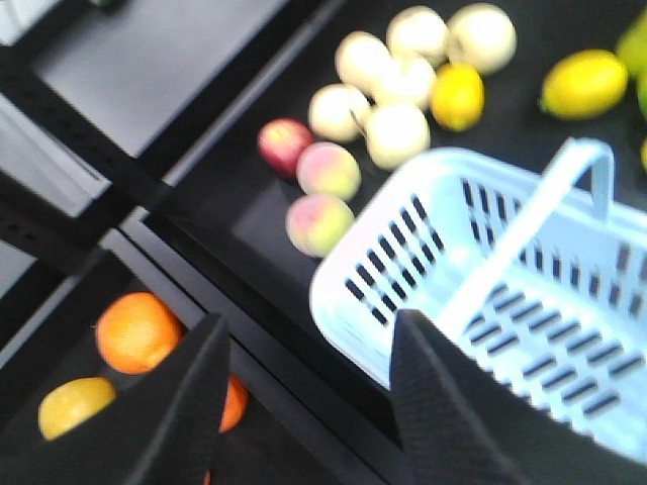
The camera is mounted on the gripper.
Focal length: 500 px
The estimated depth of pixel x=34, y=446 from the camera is 670 mm.
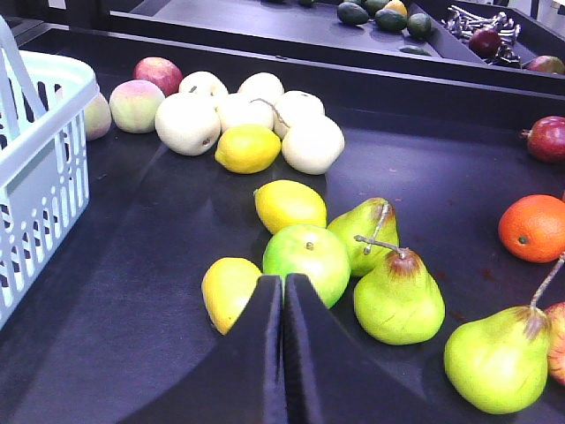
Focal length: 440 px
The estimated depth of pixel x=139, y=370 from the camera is 344 mm.
